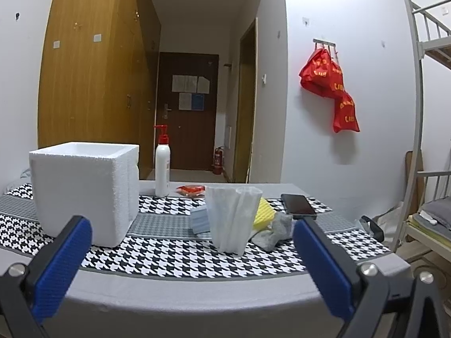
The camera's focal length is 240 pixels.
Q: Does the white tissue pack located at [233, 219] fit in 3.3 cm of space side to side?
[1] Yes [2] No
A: [2] No
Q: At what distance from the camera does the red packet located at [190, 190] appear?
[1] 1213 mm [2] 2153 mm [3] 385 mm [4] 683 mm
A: [4] 683 mm
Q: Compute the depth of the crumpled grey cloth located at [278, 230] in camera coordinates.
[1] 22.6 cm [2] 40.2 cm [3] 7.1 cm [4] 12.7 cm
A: [2] 40.2 cm
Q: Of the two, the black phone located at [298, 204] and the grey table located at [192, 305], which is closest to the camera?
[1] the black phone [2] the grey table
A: [2] the grey table
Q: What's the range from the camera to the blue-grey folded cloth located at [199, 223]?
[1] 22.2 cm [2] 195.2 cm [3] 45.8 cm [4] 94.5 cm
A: [3] 45.8 cm
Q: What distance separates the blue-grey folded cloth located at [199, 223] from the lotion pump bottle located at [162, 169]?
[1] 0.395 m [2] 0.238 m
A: [2] 0.238 m
